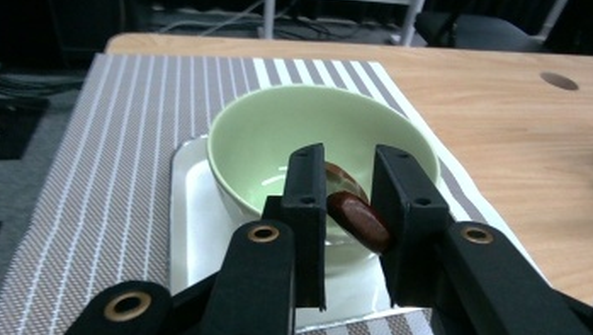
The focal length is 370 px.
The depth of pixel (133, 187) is 9.8 in.
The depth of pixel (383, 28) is 87.1 in.
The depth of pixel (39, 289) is 7.5 in.
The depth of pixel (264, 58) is 16.3 in.
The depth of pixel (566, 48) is 40.9 in.
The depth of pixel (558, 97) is 17.0 in.
